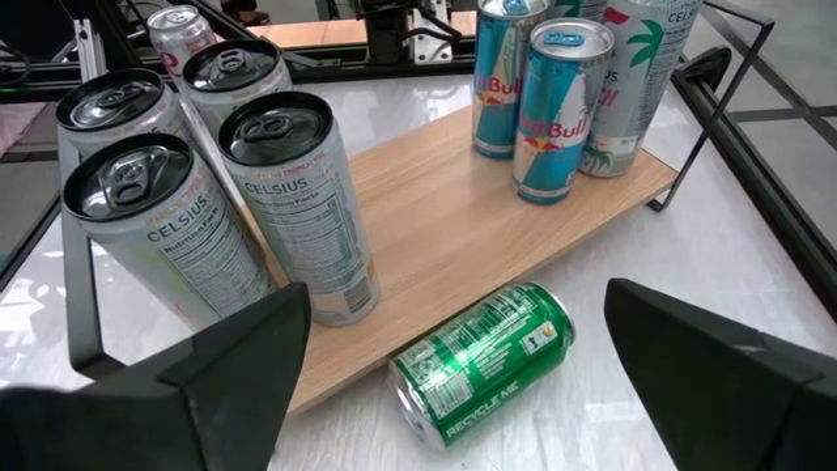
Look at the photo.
<question>The green can — depth?</question>
<answer>26 cm, roughly.</answer>
<question>Tell me how wide the green can is.</question>
<answer>Roughly 6 cm.</answer>
<question>how long the green can in real life</question>
<answer>Maybe 12 cm.</answer>
